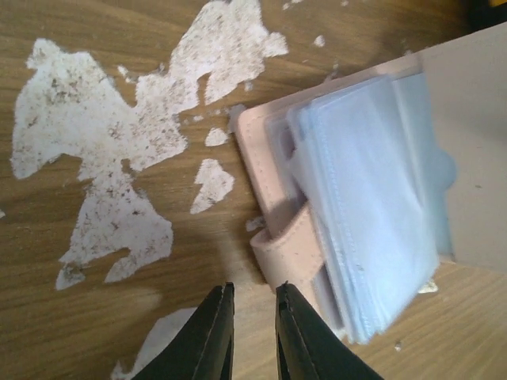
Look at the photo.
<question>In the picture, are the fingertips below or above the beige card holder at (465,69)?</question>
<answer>below</answer>
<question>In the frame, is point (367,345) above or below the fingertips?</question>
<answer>below</answer>
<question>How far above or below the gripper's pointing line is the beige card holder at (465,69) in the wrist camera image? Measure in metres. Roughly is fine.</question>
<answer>up: 0.06 m</answer>
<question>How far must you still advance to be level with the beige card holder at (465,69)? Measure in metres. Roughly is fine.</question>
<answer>0.05 m</answer>
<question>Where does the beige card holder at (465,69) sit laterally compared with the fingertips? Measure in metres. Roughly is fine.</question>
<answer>right: 0.08 m</answer>
